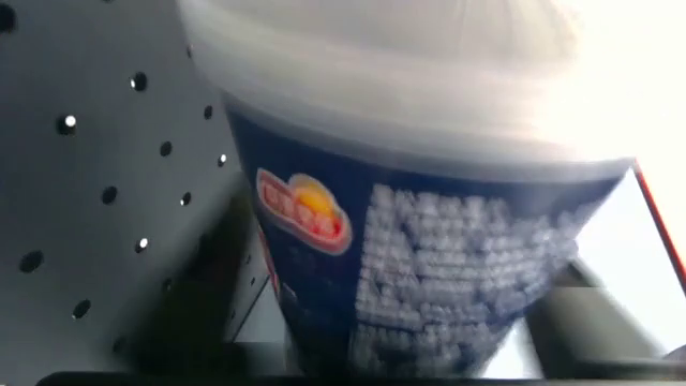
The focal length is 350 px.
- Quick check: how far is the point at <72, 102> from the point at <154, 190>? Use inches. Just the number.
= 1.5
- If I'm looking through this camera, how far away is the point at <154, 190>? Use inches. Just the number.
= 4.5
- How far off is the point at <192, 114> from whoever took this picture? Use inches. Just the number.
= 4.8
- Estimate the distance from the camera to the point at <5, 52>. Use inches. Just the number.
= 2.6
